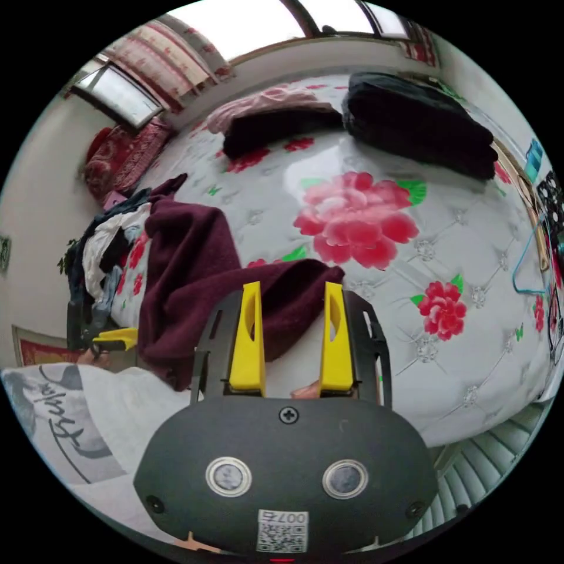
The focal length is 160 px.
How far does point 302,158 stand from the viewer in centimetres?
32.5

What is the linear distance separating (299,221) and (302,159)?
0.194 metres

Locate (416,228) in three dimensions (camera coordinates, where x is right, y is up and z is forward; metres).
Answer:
(0.213, 0.093, 0.200)

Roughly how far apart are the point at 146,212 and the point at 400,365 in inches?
42.46

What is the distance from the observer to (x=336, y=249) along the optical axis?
0.242 metres

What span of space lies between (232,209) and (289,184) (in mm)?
142

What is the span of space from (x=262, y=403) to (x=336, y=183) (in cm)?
34.9

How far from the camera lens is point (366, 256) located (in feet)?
0.731

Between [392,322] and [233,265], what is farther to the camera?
[233,265]

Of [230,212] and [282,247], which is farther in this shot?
[230,212]

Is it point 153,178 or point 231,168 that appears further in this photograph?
point 153,178

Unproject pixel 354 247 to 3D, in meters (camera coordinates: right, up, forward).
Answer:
(0.109, 0.060, 0.232)

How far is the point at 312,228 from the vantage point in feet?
0.870

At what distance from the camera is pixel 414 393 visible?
0.491 feet

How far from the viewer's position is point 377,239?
0.222 m

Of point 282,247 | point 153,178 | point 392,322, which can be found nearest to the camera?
point 392,322

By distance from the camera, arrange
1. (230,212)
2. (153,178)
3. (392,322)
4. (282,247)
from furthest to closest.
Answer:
(153,178) > (230,212) > (282,247) > (392,322)

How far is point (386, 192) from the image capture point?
0.761ft

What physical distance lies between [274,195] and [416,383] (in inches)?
16.09

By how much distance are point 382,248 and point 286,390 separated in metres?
0.251

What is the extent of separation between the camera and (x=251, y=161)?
38.9 cm

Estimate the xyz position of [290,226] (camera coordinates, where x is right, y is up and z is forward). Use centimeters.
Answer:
(1.4, 10.8, 28.2)

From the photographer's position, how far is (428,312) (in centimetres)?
17.2
